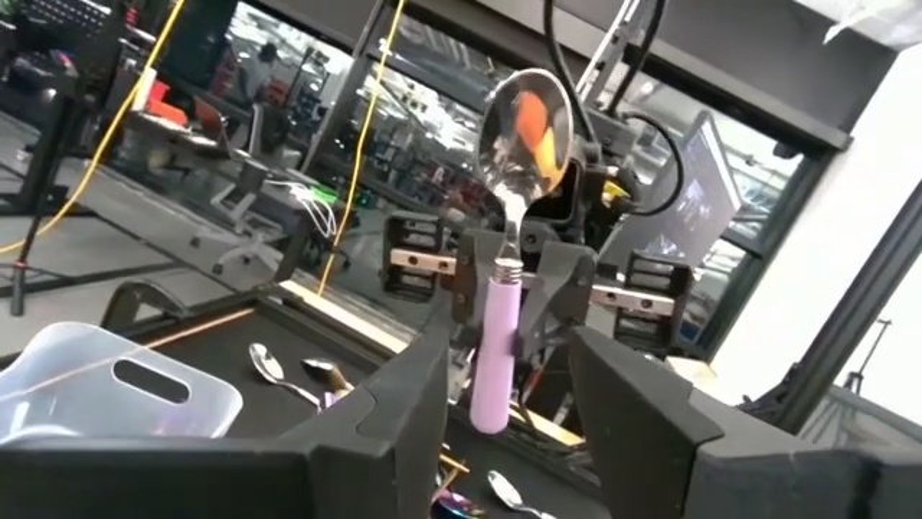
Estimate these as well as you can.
Query: How wide is the lilac handle, for grasping purposes, in cm?
Result: 1.6
